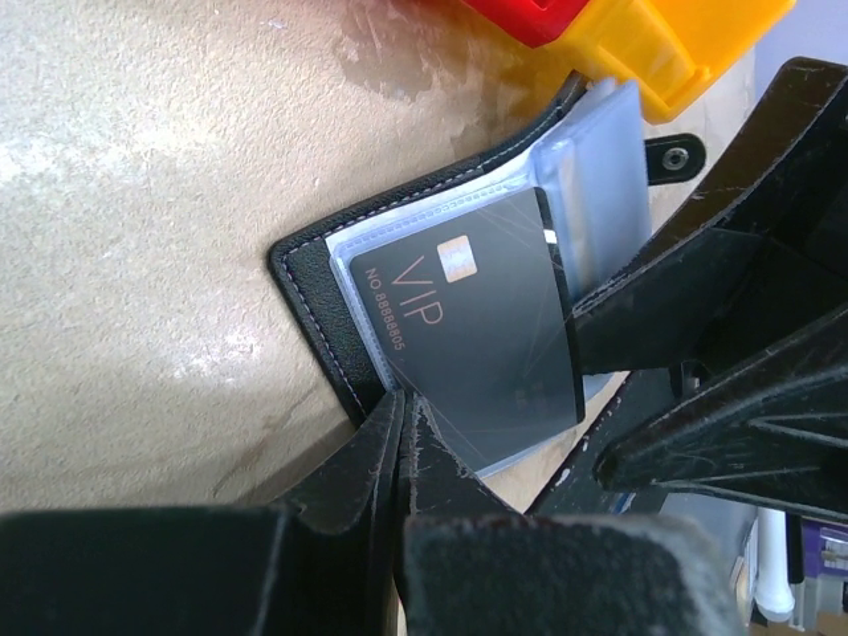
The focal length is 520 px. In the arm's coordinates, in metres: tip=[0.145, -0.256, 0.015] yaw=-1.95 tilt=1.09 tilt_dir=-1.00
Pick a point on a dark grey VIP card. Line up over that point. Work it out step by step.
Dark grey VIP card: pixel (467, 297)
Where the gripper would land: (390, 404)
Offset right in the picture: about 0.006 m
Offset up in the picture: about 0.031 m
Picture right, in the arm's axes = (cos(yaw), sin(yaw)) = (cos(-1.95), sin(-1.95)) = (-0.370, -0.929)
Picture up, in the arm's axes = (-sin(yaw), cos(yaw)) = (0.929, -0.370)
Move = offset right * picture right + offset up * picture up = 0.006 * (-0.370, -0.929) + 0.031 * (0.929, -0.370) = (0.027, -0.017) m
New position = tip + move = (0.145, -0.256) + (0.027, -0.017) = (0.172, -0.273) m
Distance to move = sqrt(0.027^2 + (-0.017)^2) = 0.032 m
Already lined up (within 0.02 m)? 0.032 >= 0.02, so no
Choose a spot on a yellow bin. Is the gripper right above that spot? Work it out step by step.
Yellow bin: pixel (676, 47)
Where the gripper would land: (390, 404)
Offset right in the picture: about 0.109 m
Offset up in the picture: about 0.129 m
Picture right, in the arm's axes = (cos(yaw), sin(yaw)) = (cos(-1.95), sin(-1.95)) = (-0.370, -0.929)
Picture up, in the arm's axes = (-sin(yaw), cos(yaw)) = (0.929, -0.370)
Move = offset right * picture right + offset up * picture up = 0.109 * (-0.370, -0.929) + 0.129 * (0.929, -0.370) = (0.080, -0.149) m
New position = tip + move = (0.145, -0.256) + (0.080, -0.149) = (0.225, -0.405) m
Distance to move = sqrt(0.080^2 + (-0.149)^2) = 0.169 m
Lined up (within 0.02 m)? 0.169 >= 0.02, so no
